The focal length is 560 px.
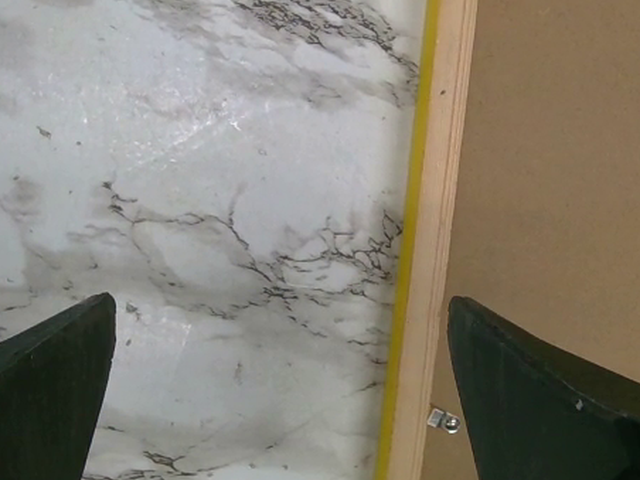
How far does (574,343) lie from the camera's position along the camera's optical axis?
244mm

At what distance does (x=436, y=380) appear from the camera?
0.789ft

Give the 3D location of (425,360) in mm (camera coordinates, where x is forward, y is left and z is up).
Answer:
(231, -43, -50)

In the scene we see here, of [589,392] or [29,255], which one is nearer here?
[589,392]

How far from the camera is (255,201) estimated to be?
0.774 ft

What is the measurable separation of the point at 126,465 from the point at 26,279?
9.3 cm

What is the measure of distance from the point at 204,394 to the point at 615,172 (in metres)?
0.201

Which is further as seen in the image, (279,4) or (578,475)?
(279,4)

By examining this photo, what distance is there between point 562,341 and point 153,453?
0.187 metres

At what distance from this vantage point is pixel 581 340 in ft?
0.802

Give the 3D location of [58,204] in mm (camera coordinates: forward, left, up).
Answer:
(229, 110, 15)

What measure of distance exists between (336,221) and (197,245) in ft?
0.197

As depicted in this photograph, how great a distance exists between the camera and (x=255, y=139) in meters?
0.233

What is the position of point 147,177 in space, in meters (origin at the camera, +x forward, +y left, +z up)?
(0.231, 0.072, 0.026)

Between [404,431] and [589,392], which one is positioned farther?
[404,431]

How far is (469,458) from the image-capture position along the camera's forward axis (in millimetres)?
246

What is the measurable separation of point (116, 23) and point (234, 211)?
0.090 m

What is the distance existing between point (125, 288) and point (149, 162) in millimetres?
55

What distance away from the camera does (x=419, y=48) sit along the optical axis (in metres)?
0.234

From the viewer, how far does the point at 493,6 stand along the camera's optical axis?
0.740ft

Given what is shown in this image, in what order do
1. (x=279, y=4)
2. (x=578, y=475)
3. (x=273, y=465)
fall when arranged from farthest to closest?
(x=273, y=465)
(x=279, y=4)
(x=578, y=475)

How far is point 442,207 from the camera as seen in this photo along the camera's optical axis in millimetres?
224

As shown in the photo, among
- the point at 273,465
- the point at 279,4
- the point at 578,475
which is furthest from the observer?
the point at 273,465
